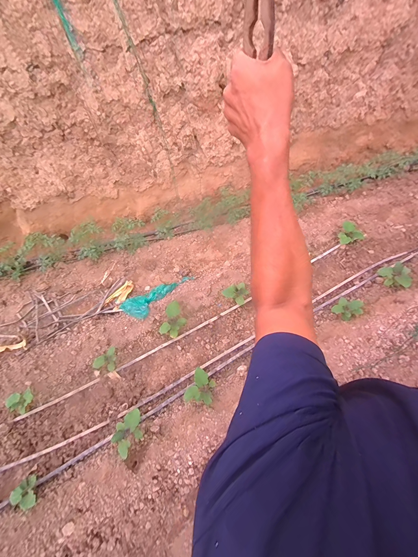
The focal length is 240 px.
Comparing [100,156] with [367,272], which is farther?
[100,156]

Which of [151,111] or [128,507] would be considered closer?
[128,507]

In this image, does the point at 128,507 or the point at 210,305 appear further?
the point at 210,305

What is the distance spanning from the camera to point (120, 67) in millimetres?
1906

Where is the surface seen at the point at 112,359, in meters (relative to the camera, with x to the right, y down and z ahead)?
(-0.680, 0.575, 1.672)

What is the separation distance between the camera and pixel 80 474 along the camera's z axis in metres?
1.29

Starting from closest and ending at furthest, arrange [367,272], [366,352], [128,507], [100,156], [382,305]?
[128,507] < [366,352] < [382,305] < [367,272] < [100,156]

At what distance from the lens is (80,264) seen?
7.341ft

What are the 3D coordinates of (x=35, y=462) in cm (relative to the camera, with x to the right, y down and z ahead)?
(-100.1, 105.7, 136.1)

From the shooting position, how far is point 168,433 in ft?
4.42

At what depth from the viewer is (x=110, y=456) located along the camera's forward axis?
1321mm

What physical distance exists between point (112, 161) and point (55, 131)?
0.50 meters

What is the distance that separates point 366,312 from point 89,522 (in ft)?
6.47

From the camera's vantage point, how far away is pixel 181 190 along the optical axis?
2.32 m

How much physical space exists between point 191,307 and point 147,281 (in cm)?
51.8

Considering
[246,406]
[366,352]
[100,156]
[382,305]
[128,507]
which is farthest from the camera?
[100,156]

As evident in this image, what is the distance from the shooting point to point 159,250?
2242 mm

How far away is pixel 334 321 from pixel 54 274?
2.41m

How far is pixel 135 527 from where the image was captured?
1.12 metres

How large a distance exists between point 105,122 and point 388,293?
8.775ft

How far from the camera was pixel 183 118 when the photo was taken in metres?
2.11

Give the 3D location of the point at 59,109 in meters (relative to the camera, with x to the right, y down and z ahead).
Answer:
(-1.254, -1.416, 1.985)

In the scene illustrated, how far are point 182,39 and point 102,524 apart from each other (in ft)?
10.66
